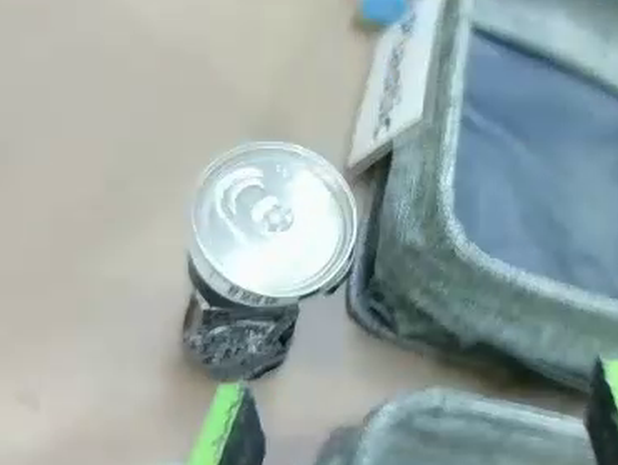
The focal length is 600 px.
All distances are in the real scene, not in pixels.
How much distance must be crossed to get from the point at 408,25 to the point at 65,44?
22.6cm

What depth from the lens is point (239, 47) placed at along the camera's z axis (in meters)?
0.39

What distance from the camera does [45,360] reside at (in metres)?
0.28

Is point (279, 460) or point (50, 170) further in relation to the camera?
point (50, 170)

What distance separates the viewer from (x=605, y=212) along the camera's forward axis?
0.37 meters

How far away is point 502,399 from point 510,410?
0.311 feet

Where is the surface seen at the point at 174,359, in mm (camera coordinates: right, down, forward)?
(-67, 63, 292)

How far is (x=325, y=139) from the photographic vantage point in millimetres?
369

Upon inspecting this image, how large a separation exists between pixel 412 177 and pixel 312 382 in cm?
11.4

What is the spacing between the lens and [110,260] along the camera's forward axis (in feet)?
1.02

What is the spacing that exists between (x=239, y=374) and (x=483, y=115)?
234 millimetres

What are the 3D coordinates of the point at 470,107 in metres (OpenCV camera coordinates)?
(0.107, -0.083, 0.386)

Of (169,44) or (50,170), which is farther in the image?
(169,44)

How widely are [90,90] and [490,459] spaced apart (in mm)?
311

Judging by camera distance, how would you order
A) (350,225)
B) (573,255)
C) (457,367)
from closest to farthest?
(350,225) → (457,367) → (573,255)

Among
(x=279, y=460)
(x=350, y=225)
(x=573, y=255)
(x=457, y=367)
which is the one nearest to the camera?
(x=350, y=225)

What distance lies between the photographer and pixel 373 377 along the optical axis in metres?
0.31

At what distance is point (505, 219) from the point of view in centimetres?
35.3

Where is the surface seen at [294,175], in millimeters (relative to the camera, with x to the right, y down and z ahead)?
(-5, -19, 199)

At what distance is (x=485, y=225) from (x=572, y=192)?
77 mm

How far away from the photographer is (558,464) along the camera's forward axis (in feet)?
0.84

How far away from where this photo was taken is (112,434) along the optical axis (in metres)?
0.27
